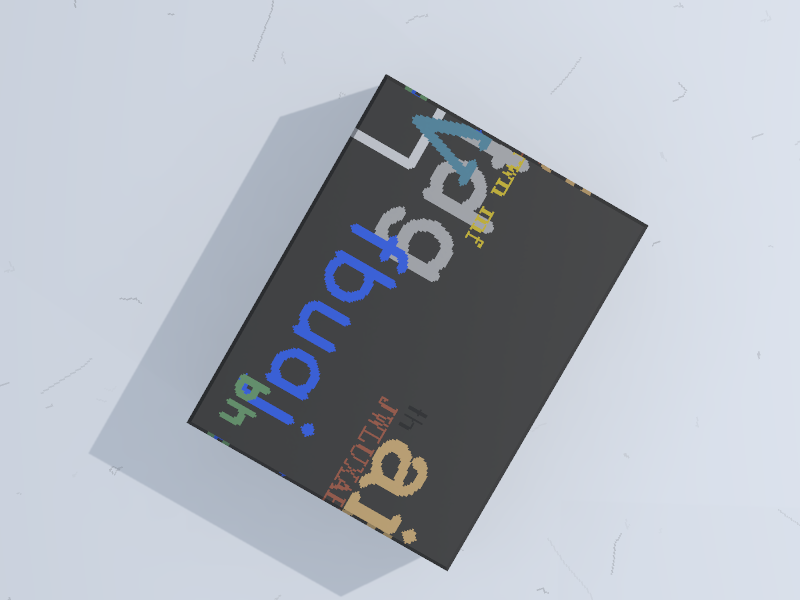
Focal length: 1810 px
Determine whether the box at (417, 323) is located at a distance greater than 280 millimeters from the camera.

yes

Determine whether pixel (413, 217) is located at a distance greater than 180 millimeters from the camera.

yes

Determine whether pixel (354, 92) is located at a distance greater than 600 millimeters from the camera.

no

Determine whether pixel (313, 361) is located at a distance greater than 710 millimeters from the camera.

no

